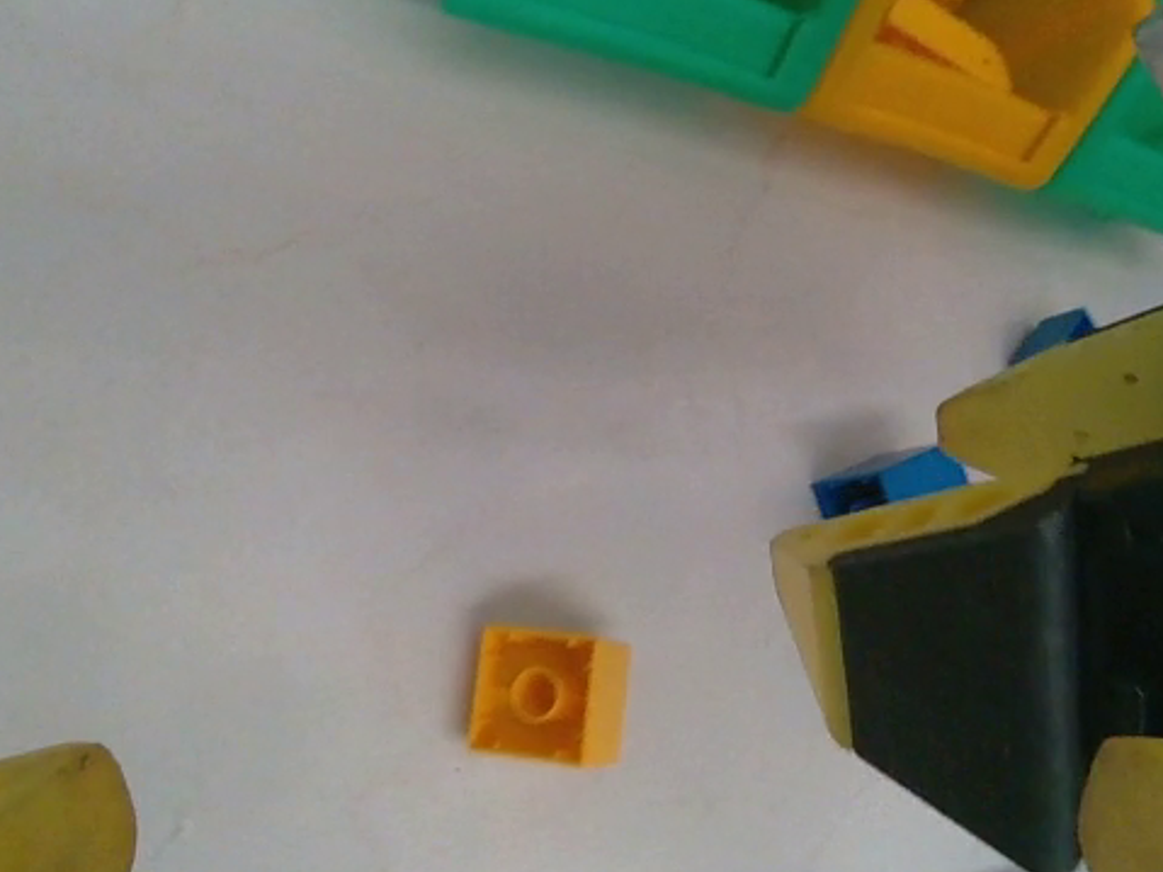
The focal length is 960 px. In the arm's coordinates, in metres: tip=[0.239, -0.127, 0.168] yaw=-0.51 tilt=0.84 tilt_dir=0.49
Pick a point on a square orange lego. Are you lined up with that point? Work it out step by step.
Square orange lego: pixel (547, 686)
Going straight down, the gripper lands at: (267, 717)
Offset right in the picture: about 0.065 m
Offset up in the picture: about 0.007 m
Picture right, in the arm's axes = (cos(yaw), sin(yaw)) = (cos(-0.51), sin(-0.51)) = (0.873, -0.488)
Picture up, in the arm's axes = (-sin(yaw), cos(yaw)) = (0.488, 0.873)
Move = offset right * picture right + offset up * picture up = 0.065 * (0.873, -0.488) + 0.007 * (0.488, 0.873) = (0.060, -0.026) m
Target = tip + move = (0.239, -0.127) + (0.060, -0.026) = (0.299, -0.153) m
Distance to move = sqrt(0.060^2 + (-0.026)^2) = 0.065 m
Lined up (within 0.02 m)? 0.065 >= 0.02, so no
